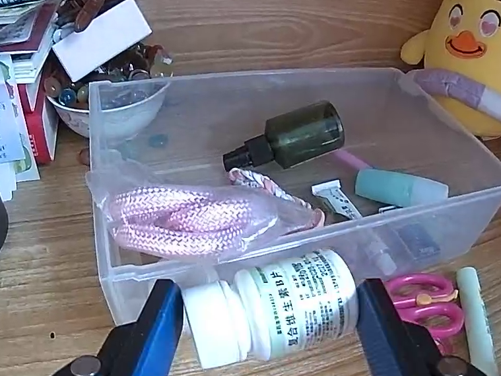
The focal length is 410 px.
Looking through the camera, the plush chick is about 34.1 cm away.
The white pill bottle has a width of 2.7 cm.
